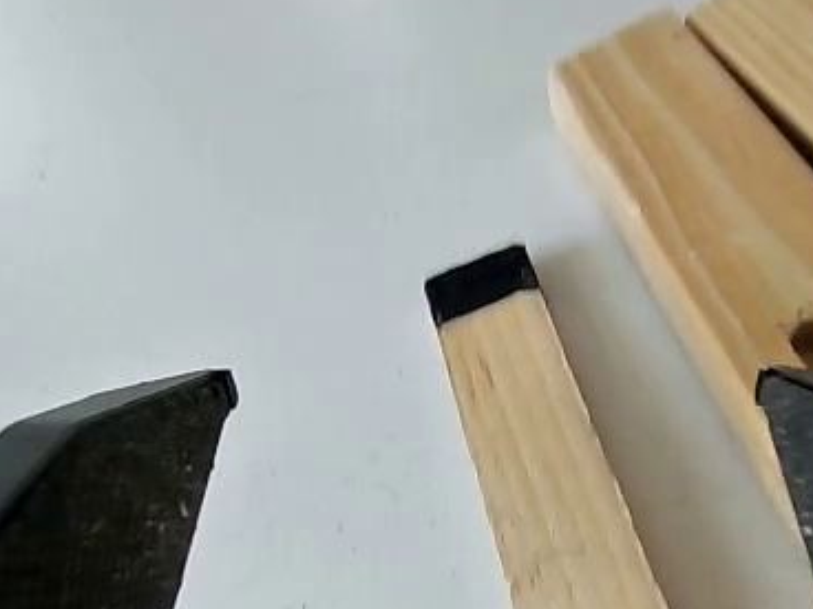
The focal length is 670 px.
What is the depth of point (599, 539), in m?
0.12
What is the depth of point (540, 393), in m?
0.14
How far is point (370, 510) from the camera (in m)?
0.14
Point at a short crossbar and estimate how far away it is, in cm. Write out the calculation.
Location: (577, 588)
Edge pixels: (504, 572), (633, 521)
Apparent size = √((633 - 504)² + (572 - 521)²) = 139 px
Actual size ≈ 2.6 cm
Depth = focal length × actual size / apparent size = 670 × 2.6 / 139 = 12.5 cm
